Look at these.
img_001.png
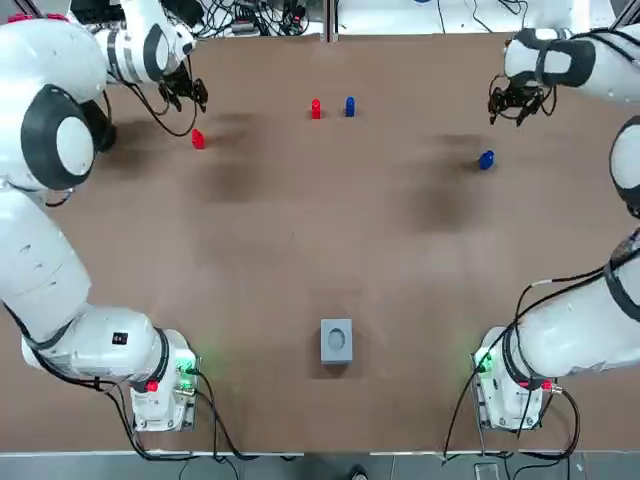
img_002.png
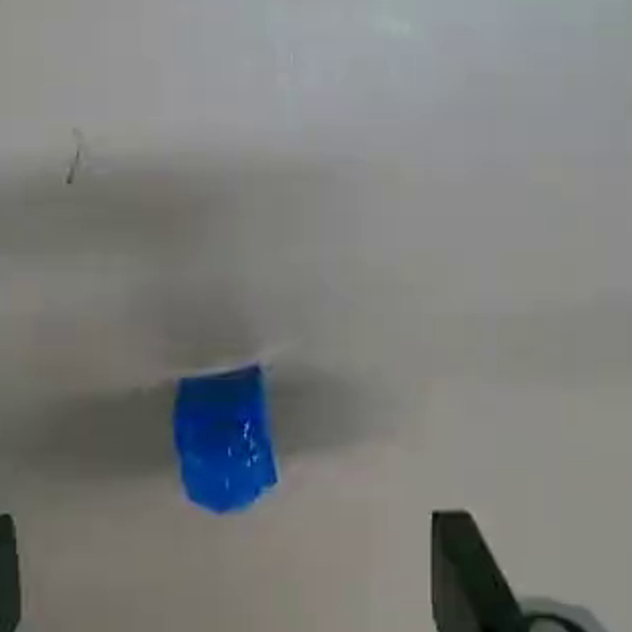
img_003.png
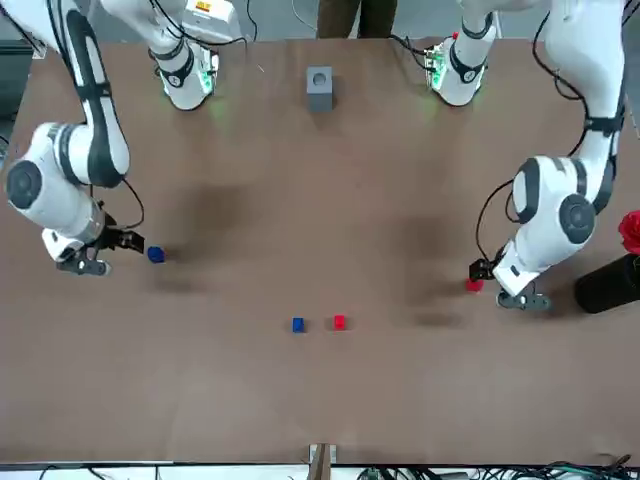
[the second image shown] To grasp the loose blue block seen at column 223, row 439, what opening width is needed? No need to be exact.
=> 3 centimetres.
